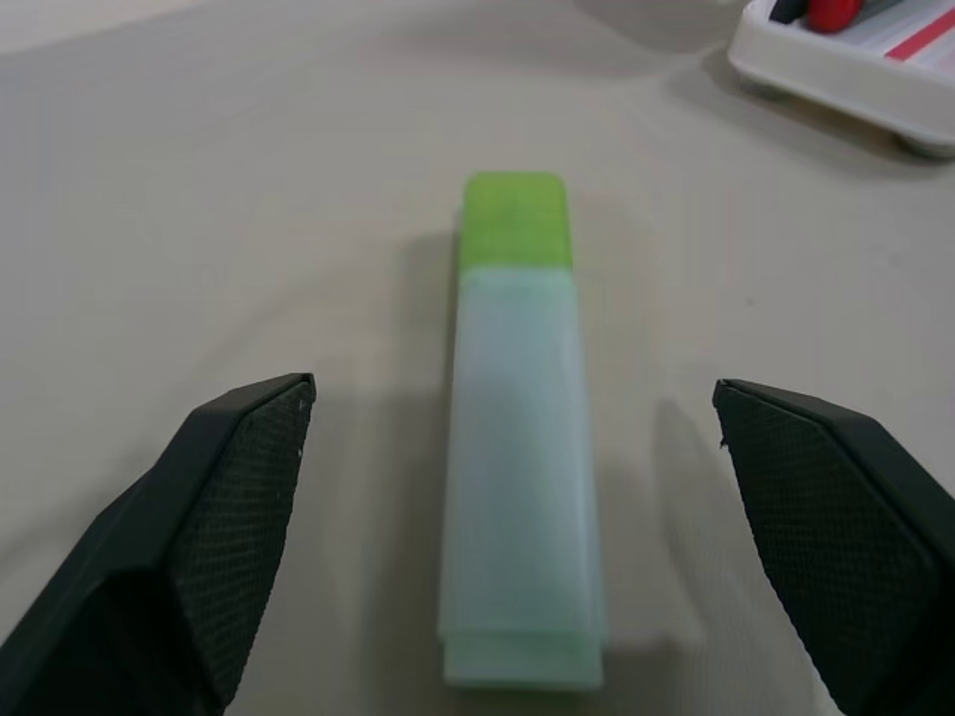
is the highlighter over 0.04 metres wide
Answer:
no
Which is closer to where the photo was taken from, the case or the highlighter? Use a full sentence.
Answer:
Between the case and the highlighter, the one closer to the camera is the highlighter.
